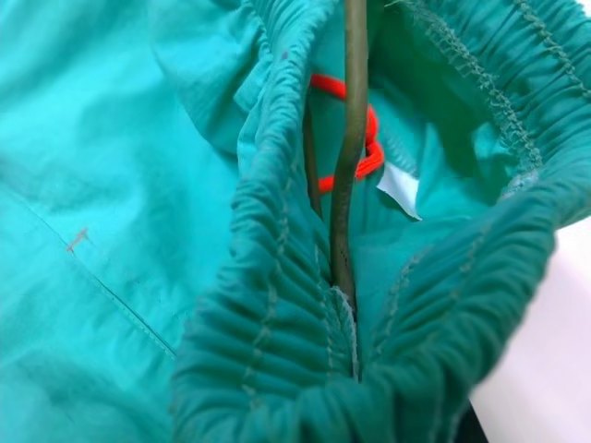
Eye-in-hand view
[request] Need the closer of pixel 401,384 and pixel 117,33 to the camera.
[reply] pixel 401,384
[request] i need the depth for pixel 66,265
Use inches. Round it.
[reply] 4 inches
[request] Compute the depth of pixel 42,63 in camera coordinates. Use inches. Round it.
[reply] 6 inches
